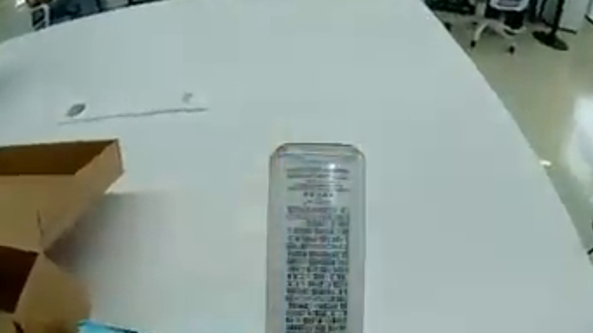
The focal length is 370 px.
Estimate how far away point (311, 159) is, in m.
0.101
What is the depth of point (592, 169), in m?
1.611
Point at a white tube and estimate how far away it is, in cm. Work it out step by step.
Location: (314, 224)
Endpoints: (267, 324), (362, 326)
Size in pixels = √((362 - 267)² + (326 - 324)²) = 95 px
Real size ≈ 2.6 cm
Distance from the camera = focal length × real size / size in pixels = 370 × 2.6 / 95 = 10.1 cm
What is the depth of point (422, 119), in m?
0.479
